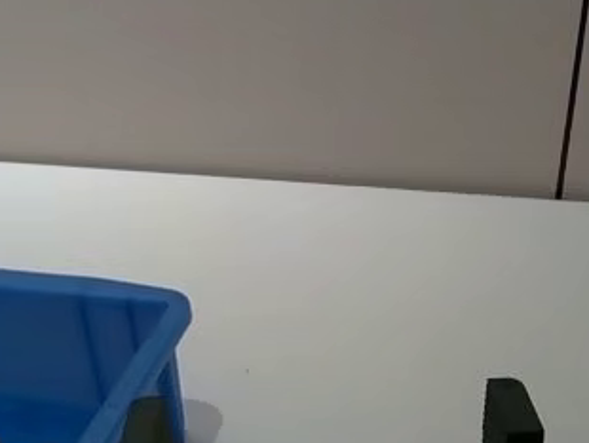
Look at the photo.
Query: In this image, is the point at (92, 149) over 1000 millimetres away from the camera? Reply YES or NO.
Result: NO
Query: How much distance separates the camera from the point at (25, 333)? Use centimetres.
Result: Approximately 35.0 centimetres.
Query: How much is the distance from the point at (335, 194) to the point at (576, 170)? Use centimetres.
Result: Roughly 17.3 centimetres in a straight line.
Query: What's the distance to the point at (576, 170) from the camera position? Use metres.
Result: Maybe 0.529 metres.
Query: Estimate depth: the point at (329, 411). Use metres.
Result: Estimated at 0.365 metres.
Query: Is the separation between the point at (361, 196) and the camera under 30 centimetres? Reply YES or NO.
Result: NO
